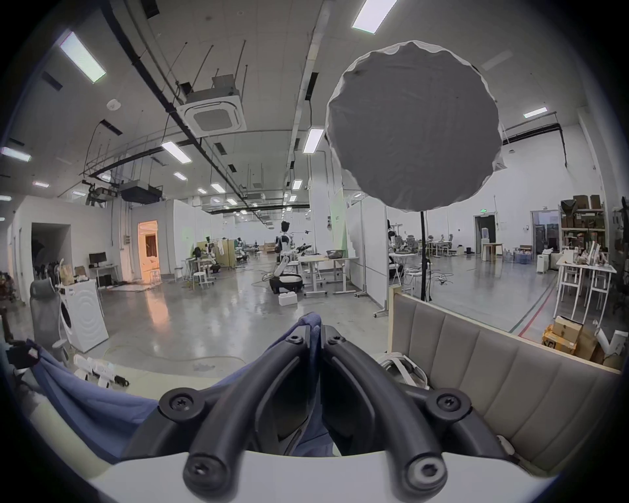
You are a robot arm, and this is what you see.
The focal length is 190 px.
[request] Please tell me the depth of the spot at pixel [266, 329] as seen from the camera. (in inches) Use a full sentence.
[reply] Relative to the camera, the spot at pixel [266, 329] sits at a depth of 91.0 in.
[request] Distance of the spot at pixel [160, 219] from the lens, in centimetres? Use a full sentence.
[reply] Along the camera's viewing axis, the spot at pixel [160, 219] is 526.9 cm out.
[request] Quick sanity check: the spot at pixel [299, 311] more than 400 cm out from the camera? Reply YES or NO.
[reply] NO
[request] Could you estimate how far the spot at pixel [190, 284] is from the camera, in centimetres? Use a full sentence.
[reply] The spot at pixel [190, 284] lies at roughly 482.4 cm from the camera.
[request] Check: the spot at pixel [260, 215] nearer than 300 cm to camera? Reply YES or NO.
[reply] NO
